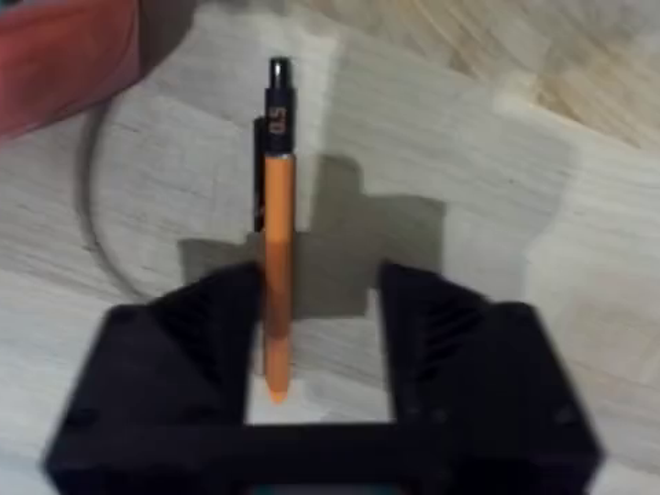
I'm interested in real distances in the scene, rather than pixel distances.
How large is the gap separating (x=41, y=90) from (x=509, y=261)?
17.4 cm

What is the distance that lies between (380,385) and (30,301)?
0.157m

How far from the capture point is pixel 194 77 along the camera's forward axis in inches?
6.87

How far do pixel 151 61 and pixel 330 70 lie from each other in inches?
2.44

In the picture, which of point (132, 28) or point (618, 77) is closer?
point (132, 28)

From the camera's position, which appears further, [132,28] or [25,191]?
[25,191]

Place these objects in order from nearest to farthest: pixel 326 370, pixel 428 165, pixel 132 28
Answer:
pixel 132 28 < pixel 428 165 < pixel 326 370

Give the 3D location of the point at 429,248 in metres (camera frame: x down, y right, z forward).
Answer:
(0.000, 0.040, 0.205)

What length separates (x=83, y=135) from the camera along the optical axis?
182mm

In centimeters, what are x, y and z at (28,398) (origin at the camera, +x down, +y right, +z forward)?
(7.0, -14.0, 23.0)

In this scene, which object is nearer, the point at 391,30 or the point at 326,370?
the point at 391,30

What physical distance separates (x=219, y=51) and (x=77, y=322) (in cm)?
13.0

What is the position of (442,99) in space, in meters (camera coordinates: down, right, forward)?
(-0.053, 0.040, 0.181)

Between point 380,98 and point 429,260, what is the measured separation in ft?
0.225

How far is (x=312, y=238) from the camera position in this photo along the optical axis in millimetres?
201

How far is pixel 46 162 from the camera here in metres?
0.185

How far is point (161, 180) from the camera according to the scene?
189 mm

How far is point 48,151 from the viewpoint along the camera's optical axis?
0.183 m

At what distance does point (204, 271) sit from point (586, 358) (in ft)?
0.569

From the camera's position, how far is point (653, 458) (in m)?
0.257

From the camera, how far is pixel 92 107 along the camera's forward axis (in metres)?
0.177

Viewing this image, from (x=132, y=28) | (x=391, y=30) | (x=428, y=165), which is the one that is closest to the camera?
(x=132, y=28)

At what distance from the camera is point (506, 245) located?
206 millimetres
